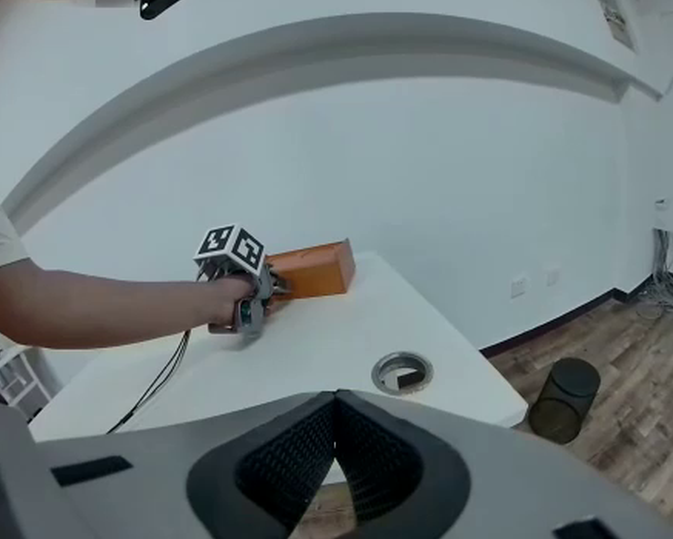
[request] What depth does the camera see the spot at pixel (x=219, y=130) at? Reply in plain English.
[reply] Close to 680 millimetres.
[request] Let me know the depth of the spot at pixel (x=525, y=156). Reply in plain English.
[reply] It's about 775 millimetres away.
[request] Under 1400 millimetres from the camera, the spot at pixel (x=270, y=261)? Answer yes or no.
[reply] Yes
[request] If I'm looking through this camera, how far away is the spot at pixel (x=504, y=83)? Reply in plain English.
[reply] Maybe 684 millimetres.
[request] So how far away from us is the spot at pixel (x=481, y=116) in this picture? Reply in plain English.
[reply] That's 724 millimetres.
